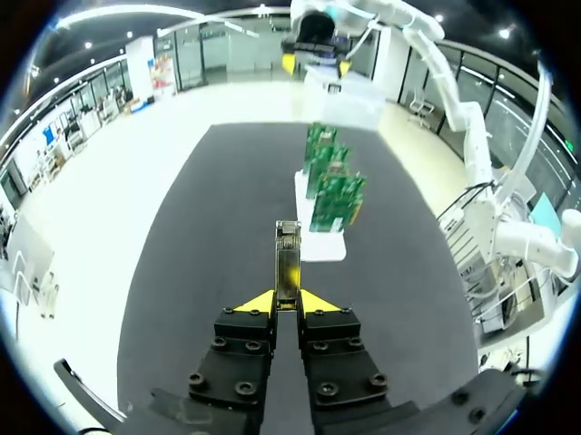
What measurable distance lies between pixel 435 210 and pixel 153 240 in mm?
2200

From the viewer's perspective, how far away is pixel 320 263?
31.6 centimetres

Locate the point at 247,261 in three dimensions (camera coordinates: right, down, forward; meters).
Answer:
(-0.075, 0.068, 0.308)

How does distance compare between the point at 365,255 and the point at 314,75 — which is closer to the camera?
the point at 365,255

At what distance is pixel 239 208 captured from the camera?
379 mm

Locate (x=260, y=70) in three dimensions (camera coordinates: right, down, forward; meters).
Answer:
(-0.902, -4.194, 4.048)

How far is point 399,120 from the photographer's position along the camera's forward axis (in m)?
3.426

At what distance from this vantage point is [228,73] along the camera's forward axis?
156.62 inches

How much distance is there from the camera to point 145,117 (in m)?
3.024

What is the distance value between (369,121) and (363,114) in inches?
5.61

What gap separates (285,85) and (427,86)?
12.500 ft

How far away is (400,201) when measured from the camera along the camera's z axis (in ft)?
1.426

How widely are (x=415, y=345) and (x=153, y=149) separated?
3.039m

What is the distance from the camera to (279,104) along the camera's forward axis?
297.9 cm

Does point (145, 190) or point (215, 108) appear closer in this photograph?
point (145, 190)

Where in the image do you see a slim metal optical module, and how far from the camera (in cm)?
[288,263], 12.1 cm

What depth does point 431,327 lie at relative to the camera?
23.3cm

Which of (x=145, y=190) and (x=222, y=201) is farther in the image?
(x=145, y=190)
